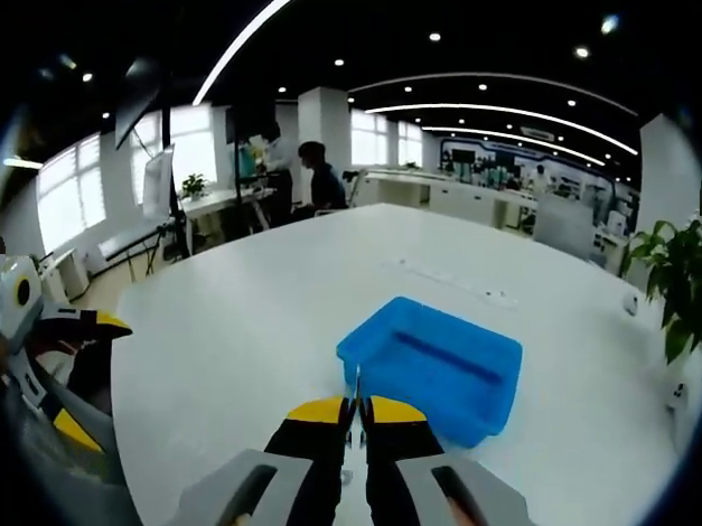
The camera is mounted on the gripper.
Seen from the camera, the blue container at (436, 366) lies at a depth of 24.1 cm.
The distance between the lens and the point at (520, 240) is 69.7 cm.
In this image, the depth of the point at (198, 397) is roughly 19.3 cm.
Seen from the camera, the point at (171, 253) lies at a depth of 161.4 cm.
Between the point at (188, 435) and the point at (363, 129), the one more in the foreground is the point at (188, 435).
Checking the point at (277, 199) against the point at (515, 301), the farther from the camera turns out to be the point at (277, 199).
